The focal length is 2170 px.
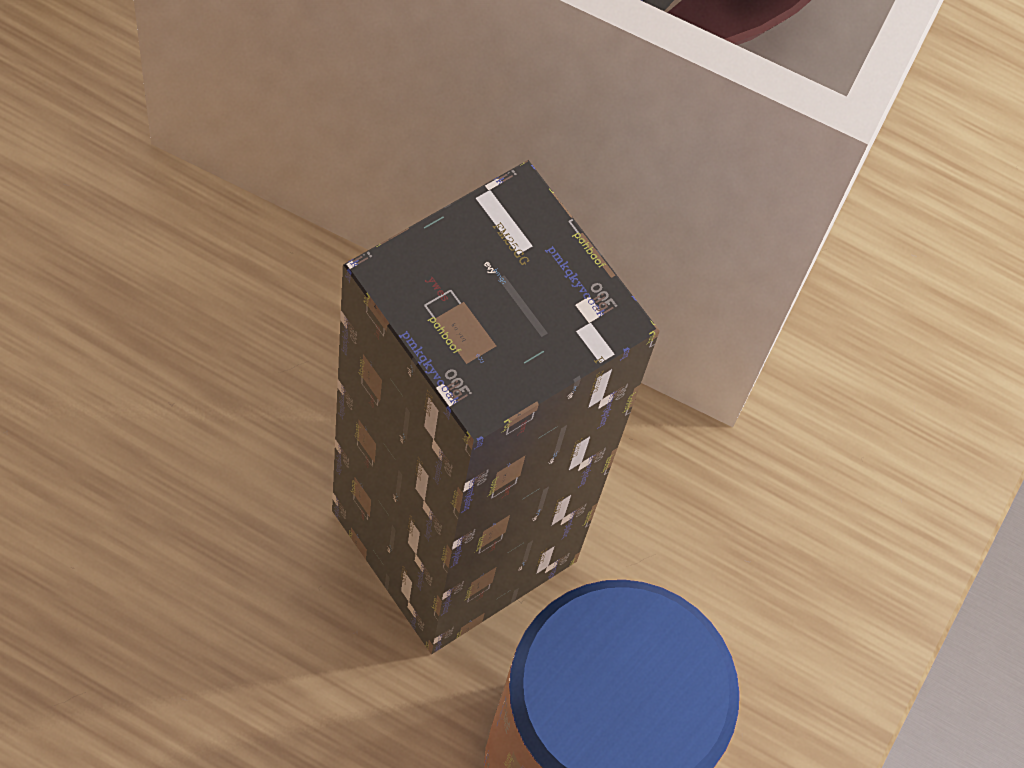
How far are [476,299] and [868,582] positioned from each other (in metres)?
0.265

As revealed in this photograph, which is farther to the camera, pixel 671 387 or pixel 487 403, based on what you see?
pixel 671 387

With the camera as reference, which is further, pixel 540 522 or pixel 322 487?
pixel 322 487

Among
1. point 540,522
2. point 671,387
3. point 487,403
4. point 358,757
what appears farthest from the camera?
point 671,387

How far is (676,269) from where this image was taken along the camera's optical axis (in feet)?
2.510

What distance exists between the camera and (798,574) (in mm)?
827

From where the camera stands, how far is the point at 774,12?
0.880m

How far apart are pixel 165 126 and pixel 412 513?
0.748ft

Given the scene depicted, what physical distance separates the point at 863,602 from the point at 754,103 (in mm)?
244

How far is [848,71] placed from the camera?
917 millimetres

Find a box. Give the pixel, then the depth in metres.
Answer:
[481,400], 0.618 metres

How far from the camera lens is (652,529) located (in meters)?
0.829

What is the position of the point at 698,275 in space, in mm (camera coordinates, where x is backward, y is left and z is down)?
(-761, -65, -38)

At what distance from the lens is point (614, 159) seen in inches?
28.43

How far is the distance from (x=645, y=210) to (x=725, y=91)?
8.8 centimetres

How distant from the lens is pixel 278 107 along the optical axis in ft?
2.625

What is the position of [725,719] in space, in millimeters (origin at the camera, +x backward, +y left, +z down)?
(-687, -68, 106)

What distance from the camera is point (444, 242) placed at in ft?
2.090
